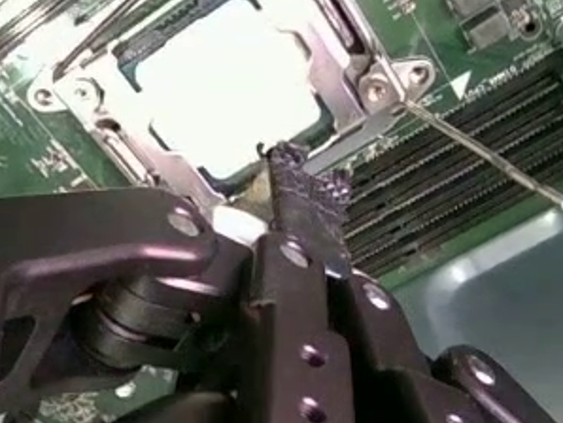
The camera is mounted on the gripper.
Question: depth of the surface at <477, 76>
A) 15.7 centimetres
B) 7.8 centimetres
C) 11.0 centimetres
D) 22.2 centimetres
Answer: D) 22.2 centimetres

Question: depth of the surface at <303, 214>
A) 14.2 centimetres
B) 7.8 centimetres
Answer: A) 14.2 centimetres

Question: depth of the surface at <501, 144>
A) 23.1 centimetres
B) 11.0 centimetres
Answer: A) 23.1 centimetres

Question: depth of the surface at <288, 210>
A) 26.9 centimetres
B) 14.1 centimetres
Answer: B) 14.1 centimetres

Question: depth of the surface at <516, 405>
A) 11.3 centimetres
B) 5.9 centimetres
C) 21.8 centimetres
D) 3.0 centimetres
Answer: A) 11.3 centimetres

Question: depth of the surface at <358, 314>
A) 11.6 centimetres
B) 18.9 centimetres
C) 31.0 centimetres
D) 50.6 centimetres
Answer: A) 11.6 centimetres

